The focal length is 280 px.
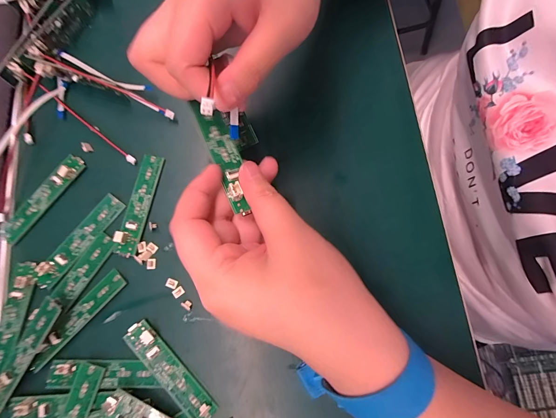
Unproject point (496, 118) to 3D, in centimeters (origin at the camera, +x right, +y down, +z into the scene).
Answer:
(13.2, -5.5, 17.0)

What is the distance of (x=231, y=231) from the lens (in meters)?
0.16

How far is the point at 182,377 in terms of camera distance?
0.662 ft

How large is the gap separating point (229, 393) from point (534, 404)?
0.60 metres

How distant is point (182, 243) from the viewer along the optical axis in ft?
0.44

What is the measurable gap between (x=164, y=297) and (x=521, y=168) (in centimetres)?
24.9

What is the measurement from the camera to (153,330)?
8.18 inches

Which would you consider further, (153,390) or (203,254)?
(153,390)

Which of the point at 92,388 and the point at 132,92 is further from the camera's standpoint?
the point at 132,92

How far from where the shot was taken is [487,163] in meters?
0.19

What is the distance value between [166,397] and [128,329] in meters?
0.06

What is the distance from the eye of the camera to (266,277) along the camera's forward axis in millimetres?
127

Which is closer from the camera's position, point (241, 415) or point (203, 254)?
point (203, 254)

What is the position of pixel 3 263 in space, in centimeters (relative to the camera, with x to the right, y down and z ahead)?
(-21.5, 4.3, 22.1)

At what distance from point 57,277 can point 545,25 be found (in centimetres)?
36.0

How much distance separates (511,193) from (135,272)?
259 mm

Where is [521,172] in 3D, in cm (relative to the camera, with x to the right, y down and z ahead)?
(13.7, -2.0, 15.9)

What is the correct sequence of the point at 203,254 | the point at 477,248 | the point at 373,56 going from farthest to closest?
the point at 373,56, the point at 477,248, the point at 203,254

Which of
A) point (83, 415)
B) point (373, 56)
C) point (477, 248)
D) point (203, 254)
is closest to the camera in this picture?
point (203, 254)

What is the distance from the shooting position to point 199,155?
0.785 feet

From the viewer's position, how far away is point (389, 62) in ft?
0.88

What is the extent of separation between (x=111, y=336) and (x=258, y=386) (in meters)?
0.12

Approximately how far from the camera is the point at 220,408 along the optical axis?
20.0 cm
